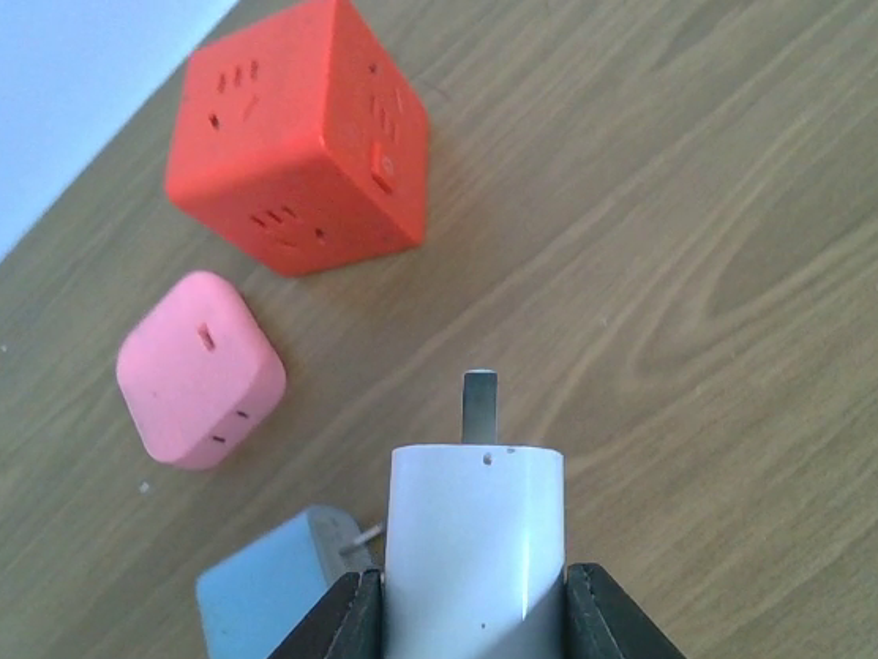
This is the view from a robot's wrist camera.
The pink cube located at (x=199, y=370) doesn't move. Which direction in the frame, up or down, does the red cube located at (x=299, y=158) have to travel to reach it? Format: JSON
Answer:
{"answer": "down"}
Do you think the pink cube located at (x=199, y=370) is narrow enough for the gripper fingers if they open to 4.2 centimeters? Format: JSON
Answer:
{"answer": false}
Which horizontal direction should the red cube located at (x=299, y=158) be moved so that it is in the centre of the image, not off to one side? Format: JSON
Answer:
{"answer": "right"}
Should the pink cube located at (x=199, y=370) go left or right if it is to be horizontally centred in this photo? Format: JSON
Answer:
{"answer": "right"}
